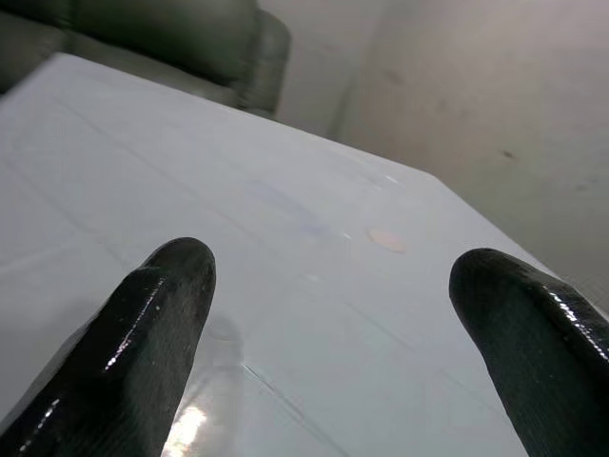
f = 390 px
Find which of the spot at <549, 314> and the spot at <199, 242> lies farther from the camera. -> The spot at <199, 242>
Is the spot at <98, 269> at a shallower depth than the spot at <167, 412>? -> No
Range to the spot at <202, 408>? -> 17.3 centimetres
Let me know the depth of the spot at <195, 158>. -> 43.4 centimetres
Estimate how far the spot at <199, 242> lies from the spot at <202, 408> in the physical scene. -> 11.1 centimetres
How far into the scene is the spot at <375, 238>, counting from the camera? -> 43.9 centimetres
